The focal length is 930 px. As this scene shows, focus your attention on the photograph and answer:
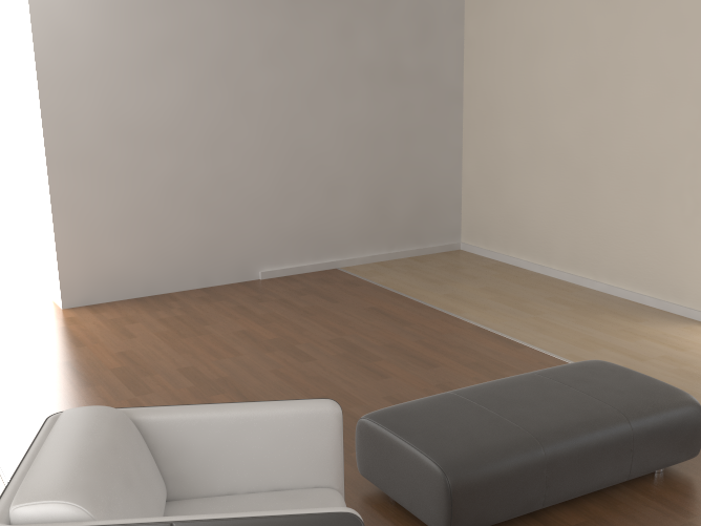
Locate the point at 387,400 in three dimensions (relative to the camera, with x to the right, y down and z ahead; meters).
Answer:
(0.19, 0.69, 4.67)

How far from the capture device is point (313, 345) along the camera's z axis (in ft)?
18.2

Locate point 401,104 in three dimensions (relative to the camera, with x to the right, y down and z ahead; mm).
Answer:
(404, -1255, 7479)

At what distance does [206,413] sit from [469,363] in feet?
8.43

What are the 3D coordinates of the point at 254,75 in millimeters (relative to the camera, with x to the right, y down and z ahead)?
(-695, -1355, 6812)

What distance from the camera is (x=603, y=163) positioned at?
6.47m

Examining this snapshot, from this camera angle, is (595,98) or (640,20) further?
(595,98)

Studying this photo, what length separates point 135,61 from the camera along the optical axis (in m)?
6.37

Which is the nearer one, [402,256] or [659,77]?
[659,77]

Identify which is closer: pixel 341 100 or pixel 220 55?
pixel 220 55

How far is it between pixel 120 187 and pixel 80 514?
177 inches

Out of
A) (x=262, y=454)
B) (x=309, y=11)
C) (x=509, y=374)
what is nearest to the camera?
(x=262, y=454)

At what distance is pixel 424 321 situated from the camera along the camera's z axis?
5977mm

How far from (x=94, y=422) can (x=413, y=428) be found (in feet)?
4.19

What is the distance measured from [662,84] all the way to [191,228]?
3351 mm

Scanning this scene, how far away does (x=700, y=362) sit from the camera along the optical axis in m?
5.13

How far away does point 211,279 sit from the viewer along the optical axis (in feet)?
22.8

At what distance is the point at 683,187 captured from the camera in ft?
19.4

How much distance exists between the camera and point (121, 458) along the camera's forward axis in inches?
101

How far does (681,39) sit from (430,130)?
235 centimetres

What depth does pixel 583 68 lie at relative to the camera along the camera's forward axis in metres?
6.53

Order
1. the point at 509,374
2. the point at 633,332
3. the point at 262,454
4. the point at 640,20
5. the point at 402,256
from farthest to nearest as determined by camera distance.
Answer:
the point at 402,256 → the point at 640,20 → the point at 633,332 → the point at 509,374 → the point at 262,454

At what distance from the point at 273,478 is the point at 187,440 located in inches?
11.8
